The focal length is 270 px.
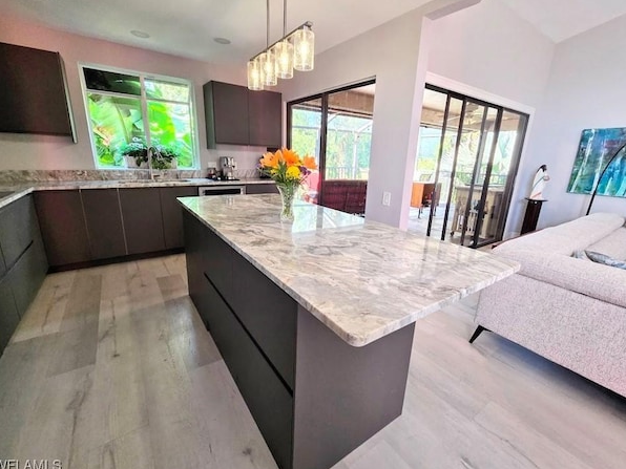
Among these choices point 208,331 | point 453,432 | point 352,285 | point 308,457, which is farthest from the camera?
point 208,331

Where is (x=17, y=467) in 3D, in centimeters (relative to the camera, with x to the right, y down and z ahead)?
(-123, 97, 117)

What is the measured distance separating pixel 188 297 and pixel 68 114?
234 cm

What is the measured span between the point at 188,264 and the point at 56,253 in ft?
5.39

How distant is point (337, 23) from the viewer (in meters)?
2.51

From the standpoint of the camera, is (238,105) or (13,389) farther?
(238,105)

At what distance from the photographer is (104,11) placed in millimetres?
2376

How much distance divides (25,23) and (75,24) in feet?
1.64

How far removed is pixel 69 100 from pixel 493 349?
4.75 m

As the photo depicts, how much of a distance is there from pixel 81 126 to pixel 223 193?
1.71 meters

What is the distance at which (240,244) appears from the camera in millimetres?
1220

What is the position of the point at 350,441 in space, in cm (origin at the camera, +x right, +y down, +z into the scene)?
(17, 92, 123)

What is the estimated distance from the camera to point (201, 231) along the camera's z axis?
193cm

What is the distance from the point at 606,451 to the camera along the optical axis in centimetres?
127

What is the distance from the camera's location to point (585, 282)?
141 centimetres

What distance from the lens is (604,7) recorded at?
3190 mm

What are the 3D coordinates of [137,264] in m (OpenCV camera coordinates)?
(-2.06, 0.35, 3.22)

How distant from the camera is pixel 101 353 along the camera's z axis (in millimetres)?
1820

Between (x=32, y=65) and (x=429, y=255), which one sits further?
(x=32, y=65)

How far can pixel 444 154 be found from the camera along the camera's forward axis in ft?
10.4

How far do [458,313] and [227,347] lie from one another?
78.1 inches

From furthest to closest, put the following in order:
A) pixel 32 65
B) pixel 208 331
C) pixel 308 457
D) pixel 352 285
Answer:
pixel 32 65 > pixel 208 331 > pixel 308 457 > pixel 352 285

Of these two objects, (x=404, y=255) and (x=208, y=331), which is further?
(x=208, y=331)
